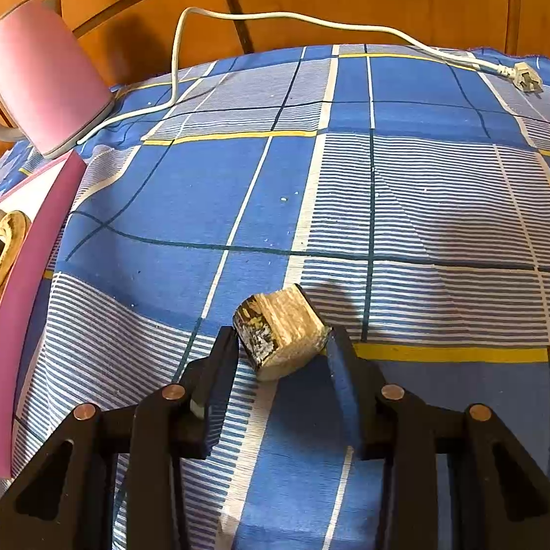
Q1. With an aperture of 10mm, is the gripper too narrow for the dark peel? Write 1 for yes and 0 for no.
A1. 1

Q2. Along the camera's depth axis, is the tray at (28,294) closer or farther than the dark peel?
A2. Farther.

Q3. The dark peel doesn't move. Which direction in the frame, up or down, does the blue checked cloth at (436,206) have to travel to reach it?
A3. Down.

